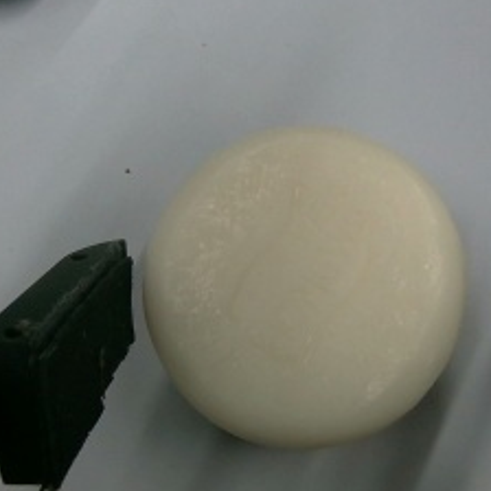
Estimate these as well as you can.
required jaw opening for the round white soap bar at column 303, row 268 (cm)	6
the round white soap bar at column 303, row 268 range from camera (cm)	9
